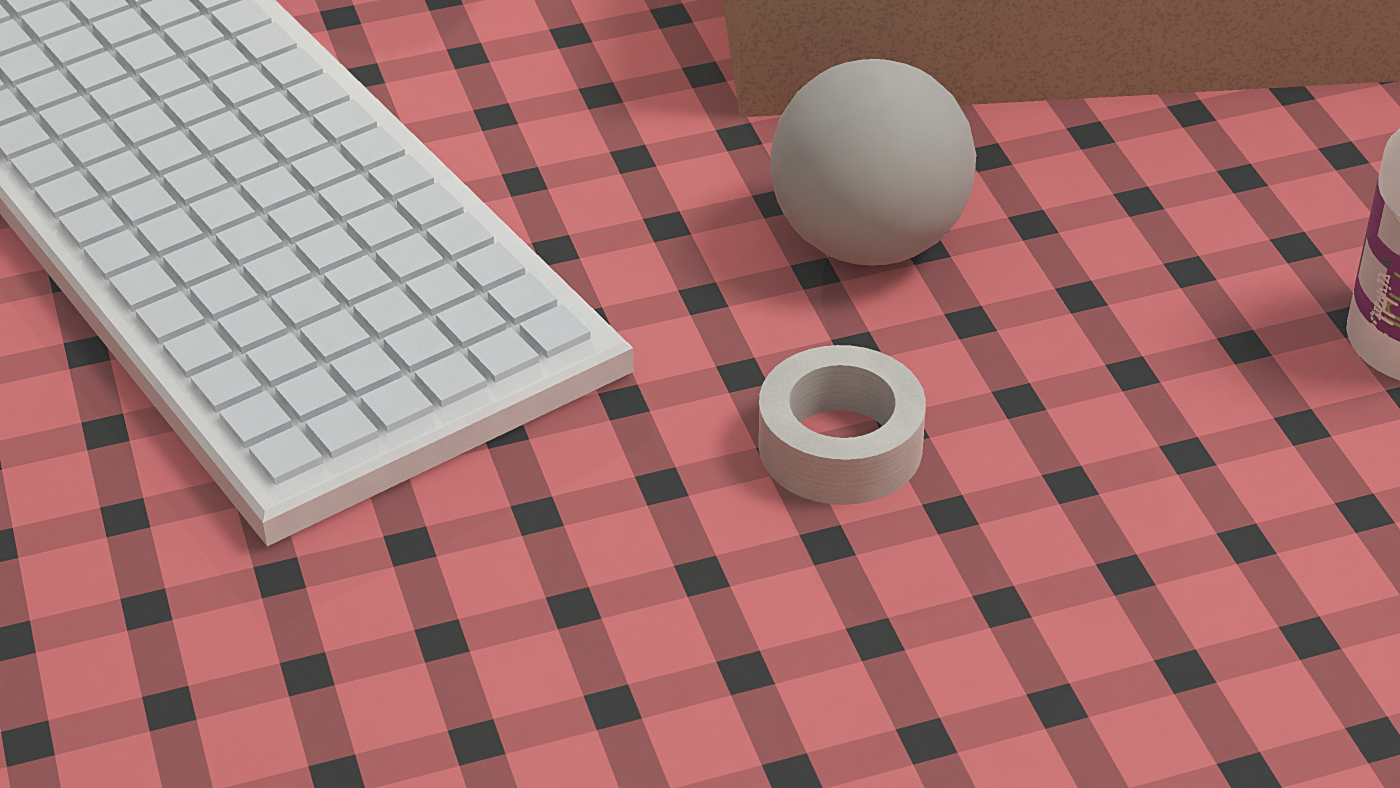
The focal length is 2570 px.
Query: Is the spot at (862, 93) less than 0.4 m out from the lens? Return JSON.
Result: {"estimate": false}
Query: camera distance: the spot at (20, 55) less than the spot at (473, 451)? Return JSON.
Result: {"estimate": false}
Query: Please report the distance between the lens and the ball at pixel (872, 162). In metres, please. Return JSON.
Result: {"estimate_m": 0.801}
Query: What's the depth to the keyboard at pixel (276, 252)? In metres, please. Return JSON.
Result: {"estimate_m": 0.829}
